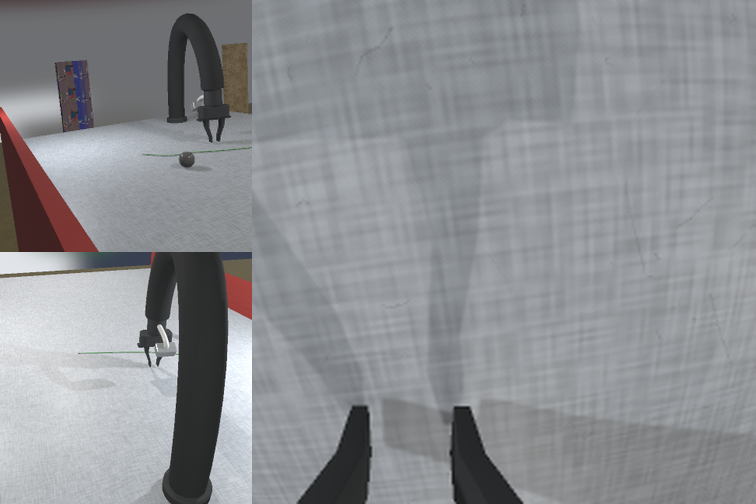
Of point (x=730, y=465) and point (x=415, y=194), the one farther from the camera is point (x=730, y=465).
Of point (x=597, y=456) and point (x=261, y=21), the one farther from the camera is point (x=597, y=456).
Of point (x=606, y=212) and point (x=510, y=451), the one farther from the camera is point (x=510, y=451).
The z-distance from the camera to point (x=293, y=69) is 8 cm.
The estimated distance from point (x=597, y=456) to point (x=261, y=21) is 14 cm.
